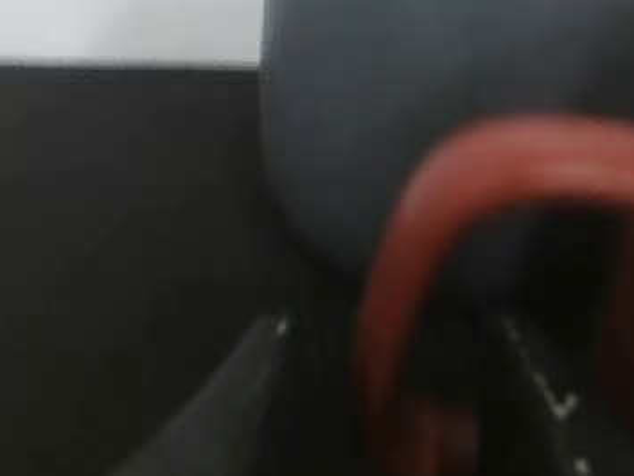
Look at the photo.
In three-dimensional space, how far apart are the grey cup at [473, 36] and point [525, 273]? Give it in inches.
1.9 inches.
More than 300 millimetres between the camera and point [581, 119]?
No.
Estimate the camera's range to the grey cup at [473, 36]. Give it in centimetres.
14.2 centimetres.
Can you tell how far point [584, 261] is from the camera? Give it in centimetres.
16.7 centimetres.
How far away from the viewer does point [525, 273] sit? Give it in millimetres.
164 millimetres.
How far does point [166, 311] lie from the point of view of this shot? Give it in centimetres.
17.3 centimetres.
